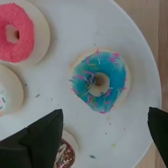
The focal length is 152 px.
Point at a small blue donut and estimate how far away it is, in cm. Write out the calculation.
Position in the image: (99, 81)
Opposite edges: (82, 99), (121, 57)
Size in the image = √((121 − 82)² + (99 − 57)²) = 57 px
Physical size ≈ 4.3 cm
Depth = focal length × physical size ÷ size in the image = 152 × 4.3 ÷ 57 = 11.5 cm
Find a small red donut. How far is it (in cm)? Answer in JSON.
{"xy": [10, 32], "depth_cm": 11.7}
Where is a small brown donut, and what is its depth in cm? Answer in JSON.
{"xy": [62, 154], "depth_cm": 14.8}
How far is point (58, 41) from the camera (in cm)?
12.5
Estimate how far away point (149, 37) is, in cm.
11.6
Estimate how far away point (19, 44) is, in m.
0.11
